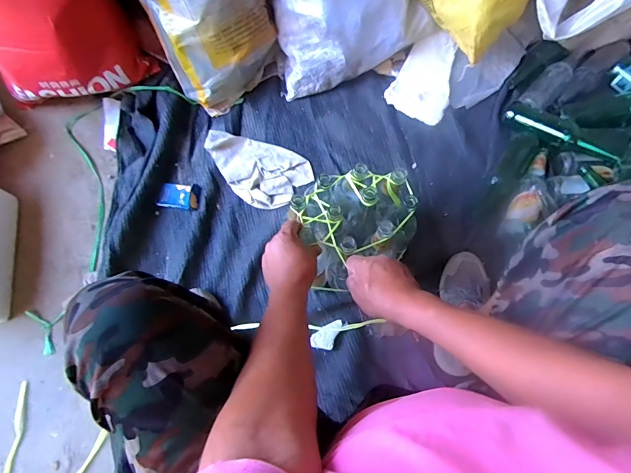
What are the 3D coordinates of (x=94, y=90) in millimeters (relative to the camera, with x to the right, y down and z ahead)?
(-557, -367, 953)

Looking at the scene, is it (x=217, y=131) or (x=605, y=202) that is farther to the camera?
(x=217, y=131)

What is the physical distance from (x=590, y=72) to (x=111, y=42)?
1.195m

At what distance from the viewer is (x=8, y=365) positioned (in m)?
0.831

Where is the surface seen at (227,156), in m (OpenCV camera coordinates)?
(-0.222, -0.202, 0.962)

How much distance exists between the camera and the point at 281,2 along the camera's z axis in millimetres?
923

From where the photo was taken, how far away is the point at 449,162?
0.971 metres

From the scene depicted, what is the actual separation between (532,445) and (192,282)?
756 mm

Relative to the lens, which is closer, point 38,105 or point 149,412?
point 149,412

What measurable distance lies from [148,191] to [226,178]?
18.6 centimetres

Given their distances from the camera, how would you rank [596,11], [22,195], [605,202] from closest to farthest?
[605,202] → [596,11] → [22,195]

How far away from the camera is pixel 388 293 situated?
1.682 ft

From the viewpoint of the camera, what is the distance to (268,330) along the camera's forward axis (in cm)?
44.9

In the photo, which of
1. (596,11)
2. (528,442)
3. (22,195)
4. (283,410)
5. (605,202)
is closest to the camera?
(528,442)

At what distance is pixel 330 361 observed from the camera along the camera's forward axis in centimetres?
83.4

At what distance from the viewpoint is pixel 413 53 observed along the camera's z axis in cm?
101.3

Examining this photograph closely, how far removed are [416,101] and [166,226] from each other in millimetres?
706

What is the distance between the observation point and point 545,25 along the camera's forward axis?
0.897 metres

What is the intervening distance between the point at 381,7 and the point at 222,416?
36.03 inches

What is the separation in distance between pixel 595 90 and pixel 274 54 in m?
0.839

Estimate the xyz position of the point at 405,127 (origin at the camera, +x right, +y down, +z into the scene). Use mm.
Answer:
(234, -286, 1007)

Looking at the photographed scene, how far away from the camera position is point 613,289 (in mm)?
397

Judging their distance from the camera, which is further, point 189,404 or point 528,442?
point 189,404
